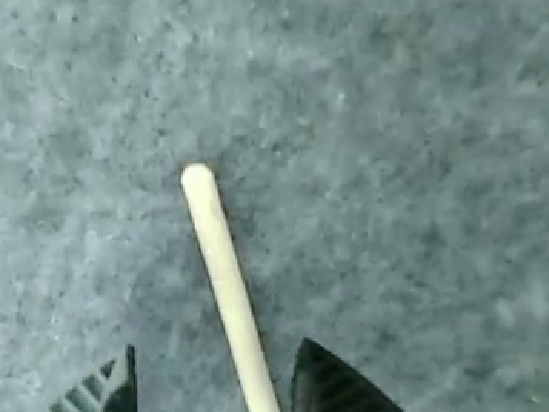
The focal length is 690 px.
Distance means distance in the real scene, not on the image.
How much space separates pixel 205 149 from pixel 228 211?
0.038ft

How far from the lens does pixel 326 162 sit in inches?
4.87

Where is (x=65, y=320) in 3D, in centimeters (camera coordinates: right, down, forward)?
(-3.8, 2.1, 12.3)

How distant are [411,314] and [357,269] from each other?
0.046 ft

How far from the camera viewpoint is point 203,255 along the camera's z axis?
12.4cm

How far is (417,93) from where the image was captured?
0.404 feet

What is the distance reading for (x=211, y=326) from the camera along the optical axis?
128 millimetres

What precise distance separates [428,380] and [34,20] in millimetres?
97

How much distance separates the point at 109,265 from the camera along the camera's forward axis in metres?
0.122

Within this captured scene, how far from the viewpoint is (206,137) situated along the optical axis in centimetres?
12.0

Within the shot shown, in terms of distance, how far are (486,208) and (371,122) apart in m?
0.027

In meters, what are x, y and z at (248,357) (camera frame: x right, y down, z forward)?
(-0.005, 0.028, 0.129)

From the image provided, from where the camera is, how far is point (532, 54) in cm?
12.5

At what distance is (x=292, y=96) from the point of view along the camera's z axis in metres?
0.120

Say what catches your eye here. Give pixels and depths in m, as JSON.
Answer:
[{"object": "pale round wooden chopstick", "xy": [245, 363], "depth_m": 0.129}]
